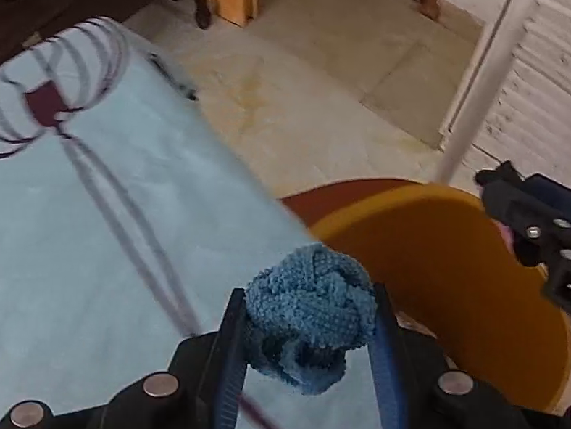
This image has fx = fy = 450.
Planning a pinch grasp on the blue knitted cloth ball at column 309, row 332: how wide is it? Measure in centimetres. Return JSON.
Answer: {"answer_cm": 3.8}
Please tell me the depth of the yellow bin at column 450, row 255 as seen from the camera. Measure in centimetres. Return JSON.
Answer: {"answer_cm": 41.3}
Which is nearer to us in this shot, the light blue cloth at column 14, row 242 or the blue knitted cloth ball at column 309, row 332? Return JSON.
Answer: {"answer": "blue knitted cloth ball"}
